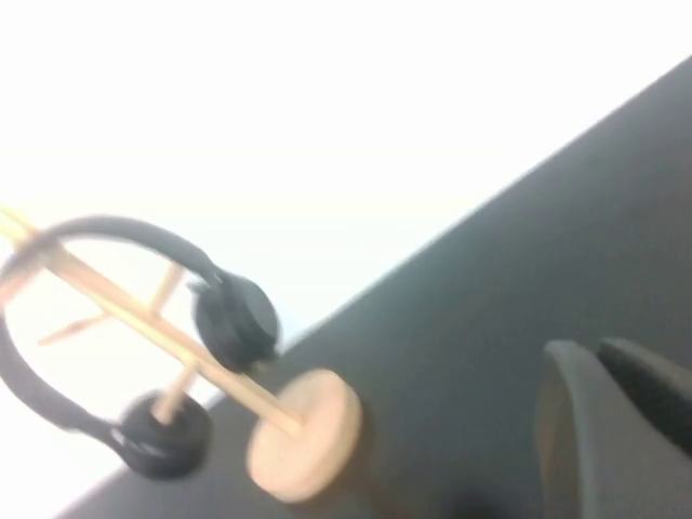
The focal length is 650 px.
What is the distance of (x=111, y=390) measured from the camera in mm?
810

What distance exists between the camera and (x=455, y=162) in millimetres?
676

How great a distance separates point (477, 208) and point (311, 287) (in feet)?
0.68

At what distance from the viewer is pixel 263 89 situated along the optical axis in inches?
25.29

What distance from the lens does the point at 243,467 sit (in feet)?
2.01

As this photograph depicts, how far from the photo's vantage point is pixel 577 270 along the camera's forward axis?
470mm

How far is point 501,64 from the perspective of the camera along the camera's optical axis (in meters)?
0.63

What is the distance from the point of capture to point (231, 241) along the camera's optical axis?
0.71 m

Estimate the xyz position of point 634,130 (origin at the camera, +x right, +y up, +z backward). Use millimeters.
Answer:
(247, 114, -548)

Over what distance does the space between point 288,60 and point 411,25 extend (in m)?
0.12

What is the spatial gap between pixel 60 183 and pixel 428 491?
494mm

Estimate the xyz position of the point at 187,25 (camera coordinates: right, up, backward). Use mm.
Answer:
(-140, 226, -616)

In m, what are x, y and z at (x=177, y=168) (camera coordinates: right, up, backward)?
(-0.165, 0.103, -0.678)

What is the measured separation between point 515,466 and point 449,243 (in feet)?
0.91

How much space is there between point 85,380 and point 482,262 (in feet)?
1.69

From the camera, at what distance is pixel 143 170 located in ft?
2.23

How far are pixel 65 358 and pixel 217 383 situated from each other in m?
0.35

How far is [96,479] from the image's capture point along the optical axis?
0.85 meters

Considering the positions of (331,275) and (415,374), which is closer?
(415,374)
